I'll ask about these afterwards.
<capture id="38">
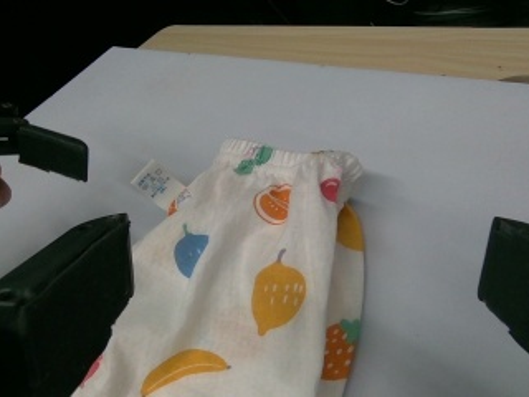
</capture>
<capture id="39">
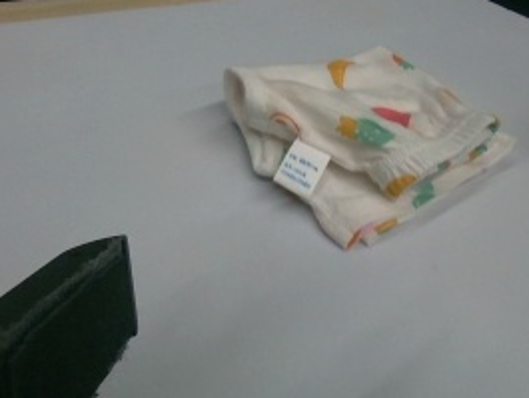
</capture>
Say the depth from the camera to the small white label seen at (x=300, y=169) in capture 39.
It's 222 mm away.
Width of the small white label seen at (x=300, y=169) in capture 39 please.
About 20 mm across.
